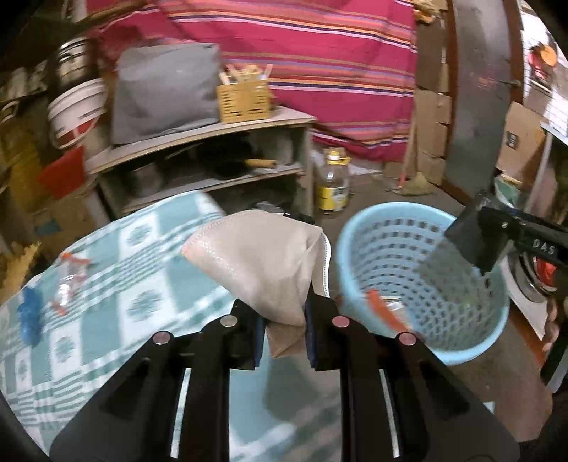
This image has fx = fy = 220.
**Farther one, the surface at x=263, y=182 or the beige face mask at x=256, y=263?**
surface at x=263, y=182

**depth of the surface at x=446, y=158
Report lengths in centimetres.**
123

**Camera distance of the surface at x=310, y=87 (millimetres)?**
909

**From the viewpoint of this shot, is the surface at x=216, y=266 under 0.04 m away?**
No.

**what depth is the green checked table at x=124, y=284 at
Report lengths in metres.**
0.24

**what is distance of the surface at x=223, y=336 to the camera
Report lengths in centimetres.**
7

